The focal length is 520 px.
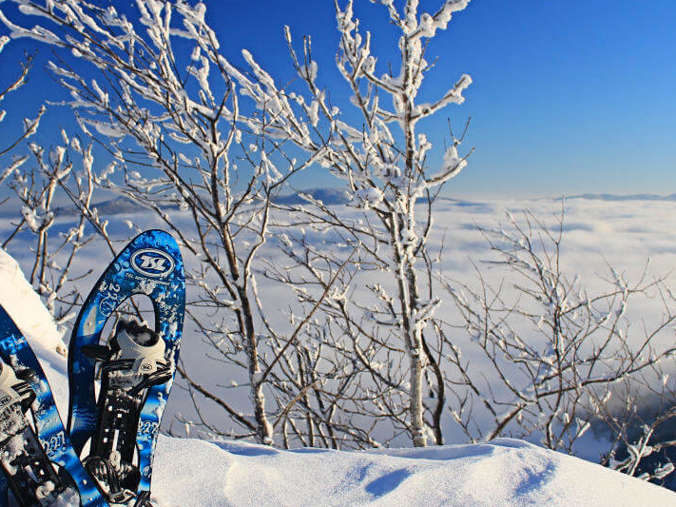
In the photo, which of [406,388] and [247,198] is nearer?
[247,198]

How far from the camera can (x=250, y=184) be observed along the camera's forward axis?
3.53 meters

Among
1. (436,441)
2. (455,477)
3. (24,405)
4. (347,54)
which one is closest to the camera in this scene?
(24,405)

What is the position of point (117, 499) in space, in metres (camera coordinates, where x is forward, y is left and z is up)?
(1.78, 0.78, -0.87)

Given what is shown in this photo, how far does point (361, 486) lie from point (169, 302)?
1121mm

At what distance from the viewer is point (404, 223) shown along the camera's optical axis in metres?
3.25

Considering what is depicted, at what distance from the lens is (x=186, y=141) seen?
11.0ft

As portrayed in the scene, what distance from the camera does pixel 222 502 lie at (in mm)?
1886

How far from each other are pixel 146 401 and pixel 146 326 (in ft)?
1.05

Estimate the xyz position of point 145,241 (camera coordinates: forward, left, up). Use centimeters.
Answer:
(232, 90, 6)

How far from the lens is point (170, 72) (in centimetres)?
302

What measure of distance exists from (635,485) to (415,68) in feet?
7.47

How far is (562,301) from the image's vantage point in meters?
5.34

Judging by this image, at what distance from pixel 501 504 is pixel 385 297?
2.48m

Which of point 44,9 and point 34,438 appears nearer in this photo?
point 34,438

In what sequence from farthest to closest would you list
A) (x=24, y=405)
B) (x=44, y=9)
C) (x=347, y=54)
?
(x=347, y=54) → (x=44, y=9) → (x=24, y=405)

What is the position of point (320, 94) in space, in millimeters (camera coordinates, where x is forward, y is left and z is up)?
(3137, 117, 978)

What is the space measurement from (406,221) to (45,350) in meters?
2.27

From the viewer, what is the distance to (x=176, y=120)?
327 centimetres

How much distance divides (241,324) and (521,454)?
2041 mm

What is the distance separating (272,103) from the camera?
326 cm

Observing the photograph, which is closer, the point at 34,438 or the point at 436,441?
the point at 34,438

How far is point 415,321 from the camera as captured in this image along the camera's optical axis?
11.1 ft
